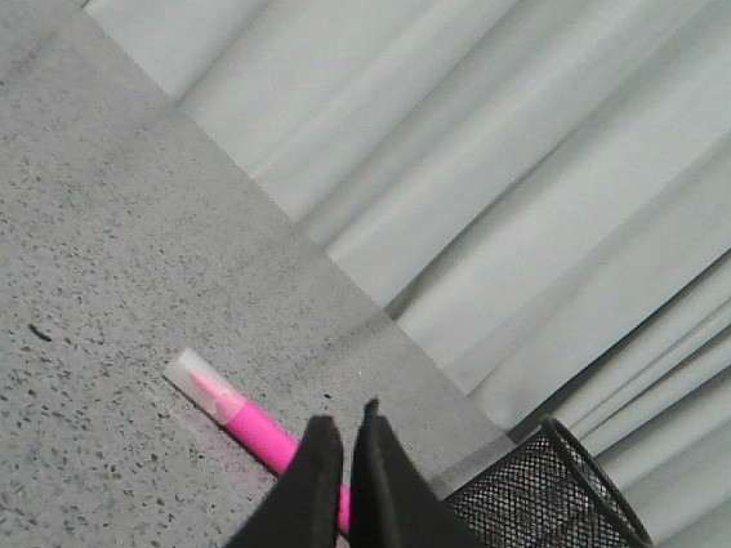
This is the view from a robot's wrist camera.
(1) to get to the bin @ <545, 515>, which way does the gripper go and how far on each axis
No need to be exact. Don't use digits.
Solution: Right by eleven centimetres, then down by sixteen centimetres, then forward by eighteen centimetres
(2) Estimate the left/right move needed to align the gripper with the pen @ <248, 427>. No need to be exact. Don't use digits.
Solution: Left by four centimetres
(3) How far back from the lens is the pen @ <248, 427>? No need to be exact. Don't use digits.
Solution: Twenty-eight centimetres
